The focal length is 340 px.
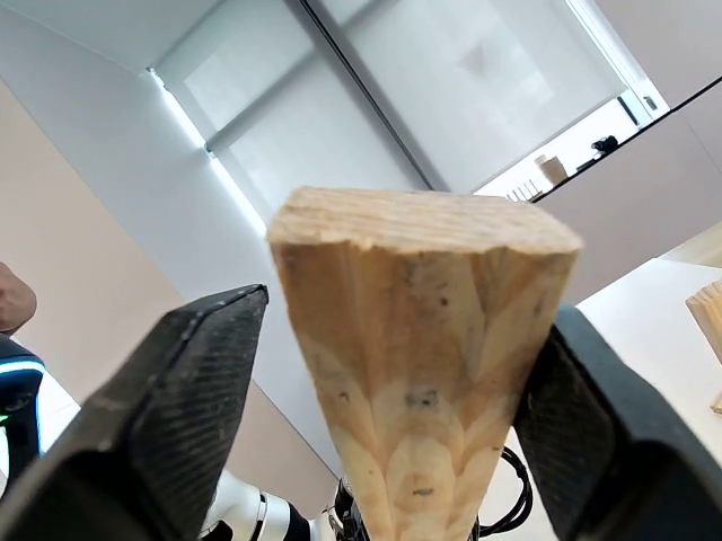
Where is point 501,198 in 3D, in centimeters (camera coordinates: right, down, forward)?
(2.8, -1.8, 7.5)

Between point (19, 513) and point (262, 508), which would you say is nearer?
point (19, 513)

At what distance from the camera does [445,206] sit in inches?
2.72

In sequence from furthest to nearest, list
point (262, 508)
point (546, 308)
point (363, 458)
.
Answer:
point (262, 508) → point (363, 458) → point (546, 308)

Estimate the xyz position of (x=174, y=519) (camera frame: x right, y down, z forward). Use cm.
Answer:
(-3.5, 4.2, 6.0)

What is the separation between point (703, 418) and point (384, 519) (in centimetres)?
51.7

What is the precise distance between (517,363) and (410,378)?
0.021 metres

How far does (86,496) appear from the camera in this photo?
48 millimetres

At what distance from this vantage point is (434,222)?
62mm

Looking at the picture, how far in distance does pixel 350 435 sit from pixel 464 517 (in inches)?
2.03

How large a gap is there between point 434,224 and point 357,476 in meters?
0.072

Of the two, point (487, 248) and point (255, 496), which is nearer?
point (487, 248)

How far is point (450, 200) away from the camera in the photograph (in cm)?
7.3

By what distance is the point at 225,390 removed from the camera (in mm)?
74

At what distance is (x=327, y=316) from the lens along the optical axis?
6.1cm

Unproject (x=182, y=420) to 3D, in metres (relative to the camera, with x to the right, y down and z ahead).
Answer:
(-0.033, 0.025, 0.061)

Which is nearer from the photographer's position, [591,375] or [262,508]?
[591,375]

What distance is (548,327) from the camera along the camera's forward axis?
6.4 cm

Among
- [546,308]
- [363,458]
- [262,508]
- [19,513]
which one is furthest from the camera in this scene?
[262,508]

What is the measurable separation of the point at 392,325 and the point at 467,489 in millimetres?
63

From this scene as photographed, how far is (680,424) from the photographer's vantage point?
0.168 feet

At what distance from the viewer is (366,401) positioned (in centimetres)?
7.1
